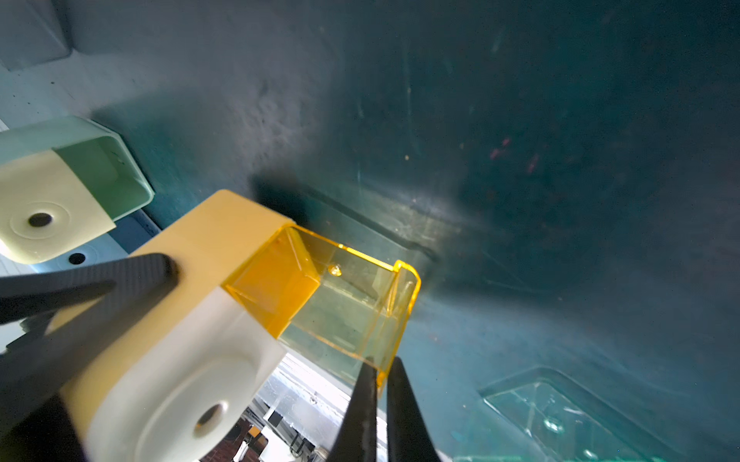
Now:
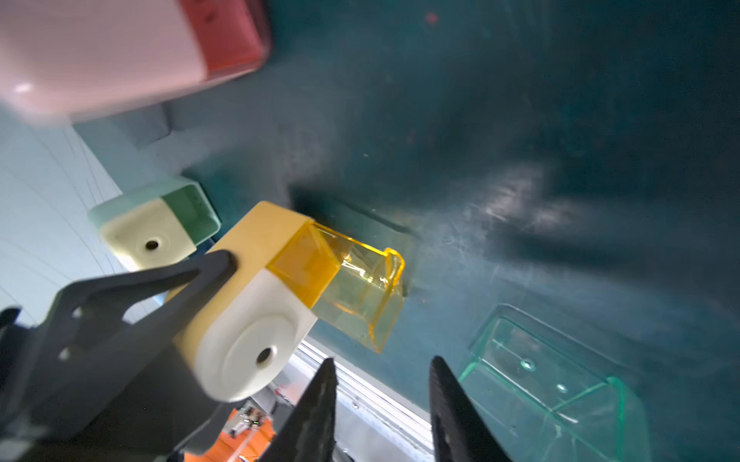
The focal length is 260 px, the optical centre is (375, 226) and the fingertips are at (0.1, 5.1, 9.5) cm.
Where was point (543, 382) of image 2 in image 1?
[568, 445]
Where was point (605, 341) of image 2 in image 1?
[675, 431]
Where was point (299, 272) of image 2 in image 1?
[268, 293]
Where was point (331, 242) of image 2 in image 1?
[314, 250]
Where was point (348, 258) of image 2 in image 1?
[336, 271]
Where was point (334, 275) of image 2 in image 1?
[313, 292]
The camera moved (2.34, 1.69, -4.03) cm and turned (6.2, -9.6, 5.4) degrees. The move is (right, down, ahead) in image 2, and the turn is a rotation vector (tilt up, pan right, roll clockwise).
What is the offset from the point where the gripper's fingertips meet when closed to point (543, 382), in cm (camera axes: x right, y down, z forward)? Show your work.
Match in image 1: (568, 445)
Lens distortion: small
Corrected for the turn = (568, 445) rotated by (-6.2, 9.6, -5.4) degrees = (706, 518)
Parallax in x = 706 − 543 = 163 px
Pixels from centre = 706 − 375 = 331 px
Depth = (focal length × move right − pixels from centre × move ahead) / parallax = (260 × 2.34 − 331 × (-4.03)) / 163 = (608.4 − (-1333.93)) / 163 = 1942.33 / 163 = 11.9 cm
Right of the camera ≈ 7.7 cm
Down from the camera ≈ 6.7 cm
From the fingertips = (right, down, depth) − fingertips = (7.7, 6.7, 11.9) − (0.1, 5.1, 9.5) = (7.6, 1.6, 2.4) cm
Would closing now pinch that exact spot? no
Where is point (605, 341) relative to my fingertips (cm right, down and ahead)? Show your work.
Match in image 1: (675, 431)
Lens distortion: small
Corrected for the turn = (675, 431) rotated by (-6.2, 9.6, -5.4) degrees = (882, 507)
Parallax in x = 882 − 605 = 277 px
Pixels from centre = 882 − 375 = 507 px
Depth = (focal length × move right − pixels from centre × move ahead) / parallax = (260 × 2.34 − 507 × (-4.03)) / 277 = (608.4 − (-2043.21)) / 277 = 2651.61 / 277 = 9.6 cm
Right of the camera ≈ 8.5 cm
Down from the camera ≈ 4.0 cm
From the fingertips = (right, down, depth) − fingertips = (8.5, 4.0, 9.6) − (0.1, 5.1, 9.5) = (8.4, -1.1, 0.1) cm
Would closing now pinch that exact spot? no
